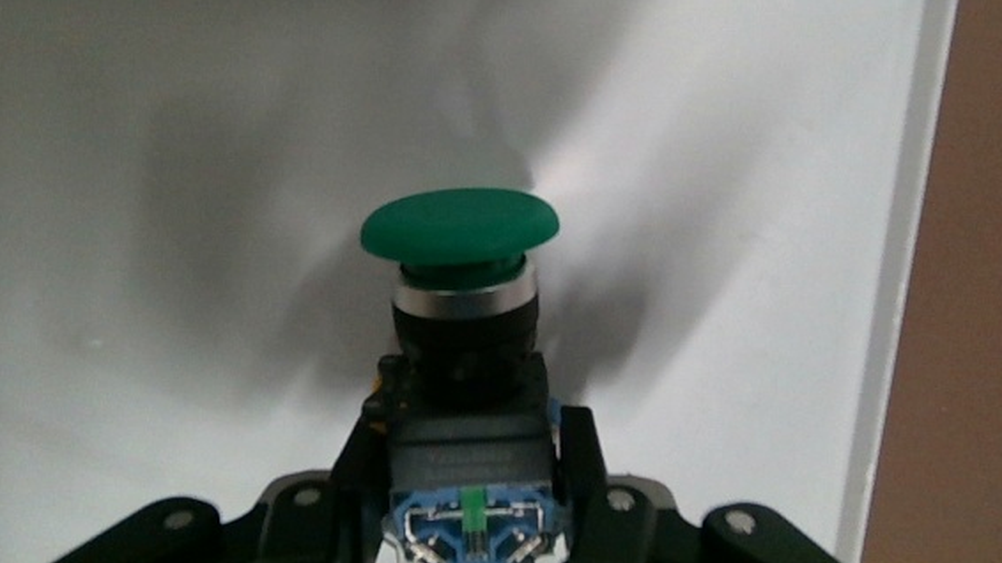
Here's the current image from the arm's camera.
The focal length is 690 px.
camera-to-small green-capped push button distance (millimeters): 126
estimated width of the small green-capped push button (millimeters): 36
